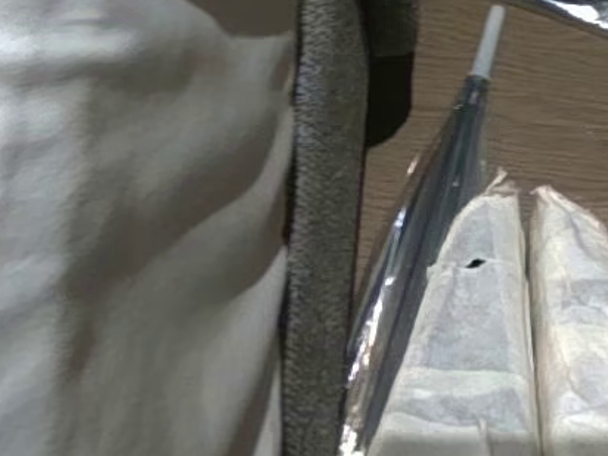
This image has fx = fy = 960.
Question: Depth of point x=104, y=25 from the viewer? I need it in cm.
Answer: about 21.2 cm

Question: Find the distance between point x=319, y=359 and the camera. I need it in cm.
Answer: about 45.5 cm

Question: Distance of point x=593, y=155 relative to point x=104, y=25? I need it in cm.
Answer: about 59.7 cm

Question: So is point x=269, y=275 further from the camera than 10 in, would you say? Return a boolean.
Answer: true

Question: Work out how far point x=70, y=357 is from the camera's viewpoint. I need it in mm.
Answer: about 209 mm

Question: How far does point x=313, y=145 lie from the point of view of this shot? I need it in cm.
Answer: about 43.7 cm

